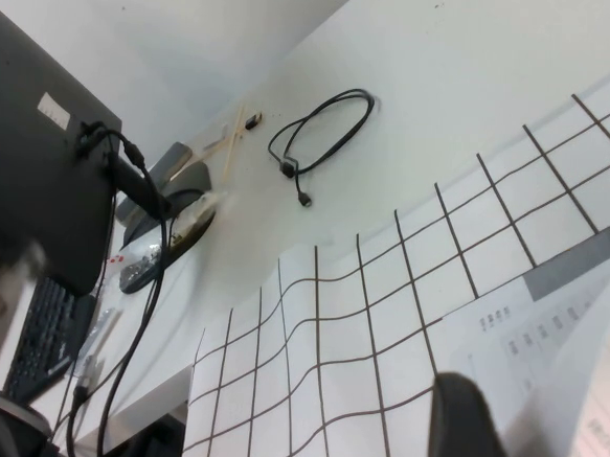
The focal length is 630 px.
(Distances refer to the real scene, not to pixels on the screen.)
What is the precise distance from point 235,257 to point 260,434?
0.257 metres

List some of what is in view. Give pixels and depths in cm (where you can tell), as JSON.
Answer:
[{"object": "monitor", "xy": [29, 141], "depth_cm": 67.4}, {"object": "keyboard", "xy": [40, 340], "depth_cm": 81.2}, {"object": "page", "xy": [561, 340]}]

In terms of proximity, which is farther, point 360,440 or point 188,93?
point 188,93

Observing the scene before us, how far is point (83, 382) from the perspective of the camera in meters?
0.675

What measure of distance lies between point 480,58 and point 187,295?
0.387 metres

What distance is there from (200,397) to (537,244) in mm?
299

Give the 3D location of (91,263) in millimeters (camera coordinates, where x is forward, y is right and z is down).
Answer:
(642, -215, 35)

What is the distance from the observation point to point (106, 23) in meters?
1.133

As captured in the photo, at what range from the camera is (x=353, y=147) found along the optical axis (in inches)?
26.49

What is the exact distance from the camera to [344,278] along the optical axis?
514mm

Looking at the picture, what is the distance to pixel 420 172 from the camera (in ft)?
1.822

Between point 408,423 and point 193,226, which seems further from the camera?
point 193,226

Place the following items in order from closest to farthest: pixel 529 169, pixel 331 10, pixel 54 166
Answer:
pixel 529 169, pixel 54 166, pixel 331 10

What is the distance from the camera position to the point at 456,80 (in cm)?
62.6

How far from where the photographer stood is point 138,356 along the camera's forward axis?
666 millimetres

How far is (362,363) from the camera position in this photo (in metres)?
0.425

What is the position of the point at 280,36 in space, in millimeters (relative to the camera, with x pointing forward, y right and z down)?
(1129, -42, -337)

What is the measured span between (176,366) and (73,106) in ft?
1.317
